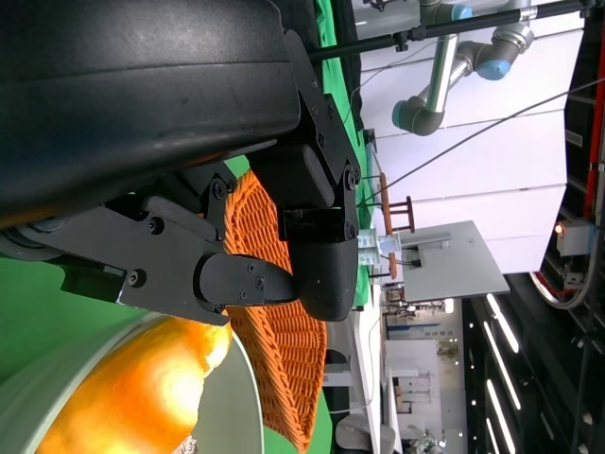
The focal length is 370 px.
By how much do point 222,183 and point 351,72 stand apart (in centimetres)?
107.8

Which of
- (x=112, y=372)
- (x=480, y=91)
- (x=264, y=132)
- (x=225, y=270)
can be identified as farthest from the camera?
(x=480, y=91)

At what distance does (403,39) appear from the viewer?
73.1 cm

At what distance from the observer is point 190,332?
6.06 inches

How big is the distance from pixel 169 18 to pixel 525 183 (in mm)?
2383

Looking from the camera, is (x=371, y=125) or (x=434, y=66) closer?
(x=434, y=66)

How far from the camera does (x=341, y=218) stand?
0.421 feet

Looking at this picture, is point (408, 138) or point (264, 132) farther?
point (408, 138)

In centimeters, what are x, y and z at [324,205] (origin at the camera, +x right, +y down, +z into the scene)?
(0.5, -0.7, 12.5)

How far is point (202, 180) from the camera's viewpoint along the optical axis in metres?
0.122

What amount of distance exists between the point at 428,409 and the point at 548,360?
1.867 metres

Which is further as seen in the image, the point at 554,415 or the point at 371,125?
the point at 554,415

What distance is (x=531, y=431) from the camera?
5.479 meters

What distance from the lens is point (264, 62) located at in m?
0.083

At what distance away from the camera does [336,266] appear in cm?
13.1

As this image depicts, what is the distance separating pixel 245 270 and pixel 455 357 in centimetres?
609.2

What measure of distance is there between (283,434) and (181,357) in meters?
0.289

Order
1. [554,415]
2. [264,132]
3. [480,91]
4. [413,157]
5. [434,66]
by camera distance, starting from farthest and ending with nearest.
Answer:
[554,415] → [413,157] → [480,91] → [434,66] → [264,132]

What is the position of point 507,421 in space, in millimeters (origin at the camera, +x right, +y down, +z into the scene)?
(3008, 2931, 5533)

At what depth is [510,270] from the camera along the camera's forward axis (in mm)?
2470

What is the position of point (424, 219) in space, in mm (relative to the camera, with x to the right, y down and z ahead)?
(722, -50, 2299)

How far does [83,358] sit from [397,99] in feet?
6.596

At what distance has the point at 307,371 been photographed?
18.95 inches
